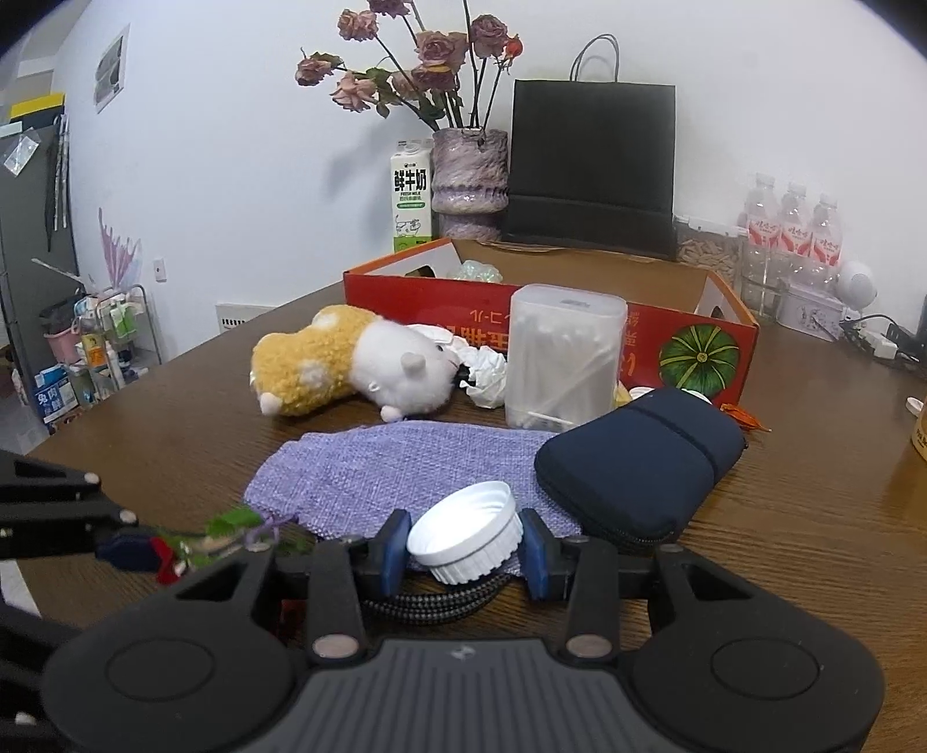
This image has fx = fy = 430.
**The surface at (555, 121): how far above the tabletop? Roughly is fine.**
25 centimetres

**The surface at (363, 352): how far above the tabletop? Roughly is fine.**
4 centimetres

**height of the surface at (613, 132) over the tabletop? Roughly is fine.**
24 centimetres

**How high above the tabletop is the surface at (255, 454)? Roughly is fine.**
0 centimetres

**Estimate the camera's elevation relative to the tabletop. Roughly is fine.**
15 centimetres

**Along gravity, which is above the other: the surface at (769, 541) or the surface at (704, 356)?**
the surface at (704, 356)

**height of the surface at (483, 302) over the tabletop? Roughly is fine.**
6 centimetres

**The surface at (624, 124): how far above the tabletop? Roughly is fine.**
25 centimetres

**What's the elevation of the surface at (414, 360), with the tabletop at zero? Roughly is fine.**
4 centimetres

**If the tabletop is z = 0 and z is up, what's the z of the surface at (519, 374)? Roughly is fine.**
4 centimetres

